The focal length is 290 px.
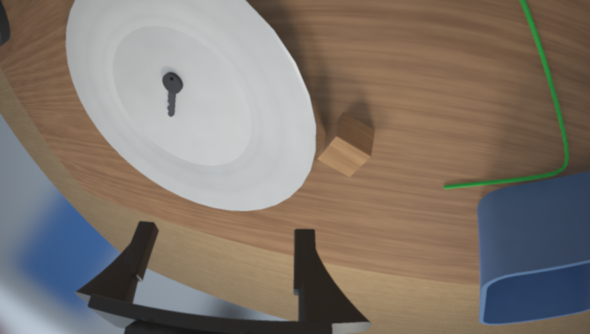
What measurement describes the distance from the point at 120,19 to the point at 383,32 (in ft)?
0.645

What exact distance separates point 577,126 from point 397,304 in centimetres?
267.7

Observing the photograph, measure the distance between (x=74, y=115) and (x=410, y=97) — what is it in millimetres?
419

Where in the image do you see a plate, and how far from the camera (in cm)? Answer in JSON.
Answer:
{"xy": [220, 106], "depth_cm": 22.5}

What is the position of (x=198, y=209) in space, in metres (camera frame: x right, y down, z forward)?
(-0.137, 0.061, 0.390)

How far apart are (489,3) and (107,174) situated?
53.5 centimetres

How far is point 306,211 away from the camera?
0.308 meters

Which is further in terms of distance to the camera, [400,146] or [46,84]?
[46,84]

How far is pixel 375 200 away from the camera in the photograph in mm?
260

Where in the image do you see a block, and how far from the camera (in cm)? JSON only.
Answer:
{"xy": [347, 145], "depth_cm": 18.5}

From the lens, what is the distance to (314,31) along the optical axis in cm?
16.2

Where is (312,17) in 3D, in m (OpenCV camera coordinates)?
(0.010, -0.089, 0.155)

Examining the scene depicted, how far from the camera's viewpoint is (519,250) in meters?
0.157

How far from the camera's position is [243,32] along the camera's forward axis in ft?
0.522

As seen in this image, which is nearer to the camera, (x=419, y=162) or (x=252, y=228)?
(x=419, y=162)

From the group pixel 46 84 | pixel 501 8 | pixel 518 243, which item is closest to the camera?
pixel 501 8

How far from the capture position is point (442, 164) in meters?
0.205

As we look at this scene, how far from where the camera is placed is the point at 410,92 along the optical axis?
0.171 metres

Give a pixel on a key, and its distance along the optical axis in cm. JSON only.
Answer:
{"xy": [172, 89], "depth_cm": 22.1}

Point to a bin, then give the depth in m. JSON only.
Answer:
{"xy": [532, 245], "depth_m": 0.153}

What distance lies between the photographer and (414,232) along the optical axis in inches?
10.97
